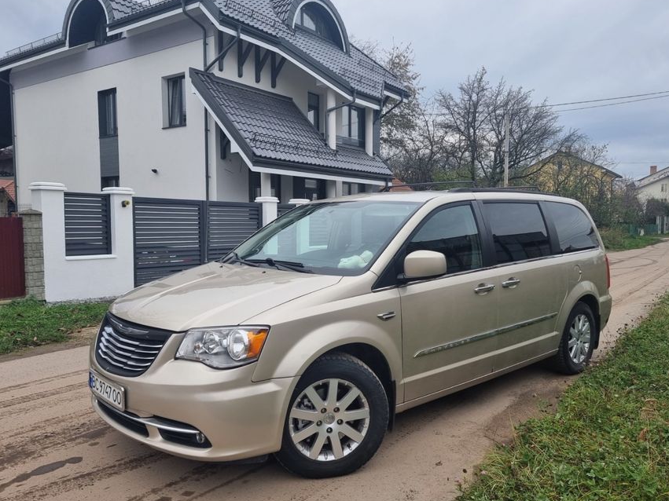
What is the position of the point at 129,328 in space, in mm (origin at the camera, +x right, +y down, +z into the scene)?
(-1231, 469, 3274)

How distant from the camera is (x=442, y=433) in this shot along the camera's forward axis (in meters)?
3.96

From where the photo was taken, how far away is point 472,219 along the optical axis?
14.4ft

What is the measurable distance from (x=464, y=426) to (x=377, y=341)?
4.07 ft

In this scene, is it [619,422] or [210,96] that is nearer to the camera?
[619,422]

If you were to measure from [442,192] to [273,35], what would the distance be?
41.6ft

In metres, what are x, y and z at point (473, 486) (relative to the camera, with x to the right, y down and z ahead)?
(0.78, 1.32, 2.98)

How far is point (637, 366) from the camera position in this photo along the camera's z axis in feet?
15.3

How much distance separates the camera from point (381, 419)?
3372mm

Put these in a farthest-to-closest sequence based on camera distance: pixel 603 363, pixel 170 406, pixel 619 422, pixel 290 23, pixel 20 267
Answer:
pixel 290 23 → pixel 20 267 → pixel 603 363 → pixel 619 422 → pixel 170 406

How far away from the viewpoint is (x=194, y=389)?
2865 millimetres

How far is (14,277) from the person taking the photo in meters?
9.20

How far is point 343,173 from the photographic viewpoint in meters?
16.3

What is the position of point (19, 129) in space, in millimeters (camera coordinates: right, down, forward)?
(-12134, -4687, 21090)

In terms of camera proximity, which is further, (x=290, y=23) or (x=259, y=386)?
(x=290, y=23)

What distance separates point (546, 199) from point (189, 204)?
765 cm

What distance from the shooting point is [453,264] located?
4063mm

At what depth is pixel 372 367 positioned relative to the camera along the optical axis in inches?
141

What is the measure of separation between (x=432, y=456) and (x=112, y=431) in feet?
7.67

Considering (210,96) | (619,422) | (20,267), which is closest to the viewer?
(619,422)

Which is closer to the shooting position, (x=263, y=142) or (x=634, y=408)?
(x=634, y=408)

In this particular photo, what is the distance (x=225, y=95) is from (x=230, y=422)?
1305 cm

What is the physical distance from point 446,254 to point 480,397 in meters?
1.52
